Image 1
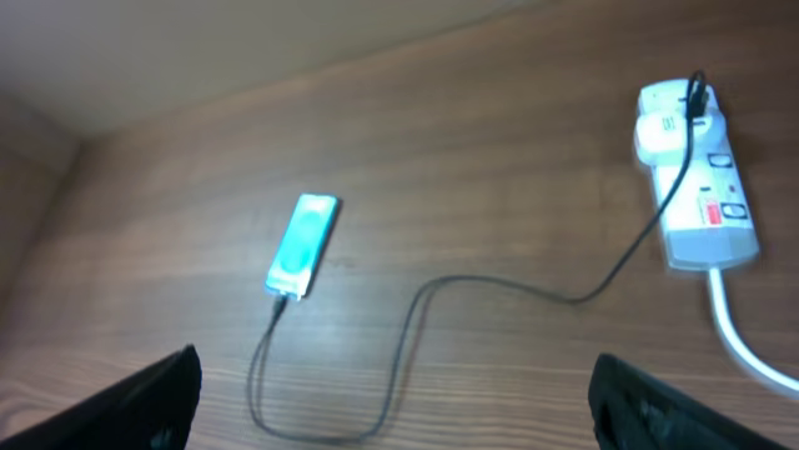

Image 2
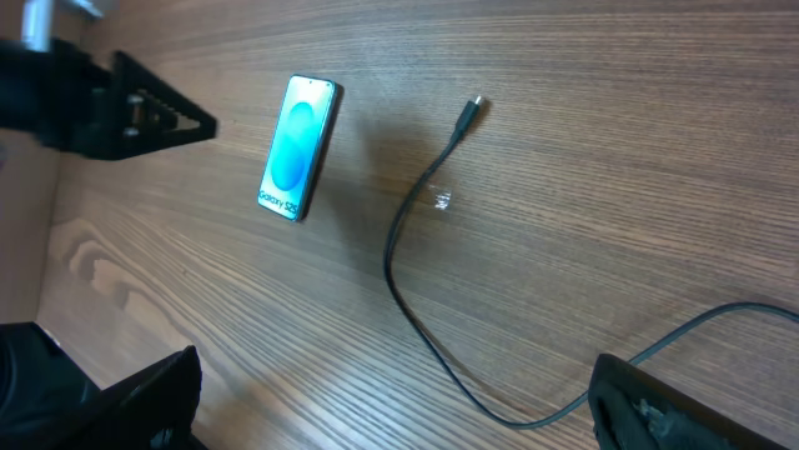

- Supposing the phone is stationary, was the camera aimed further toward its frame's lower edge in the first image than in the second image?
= no
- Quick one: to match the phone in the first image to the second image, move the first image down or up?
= up
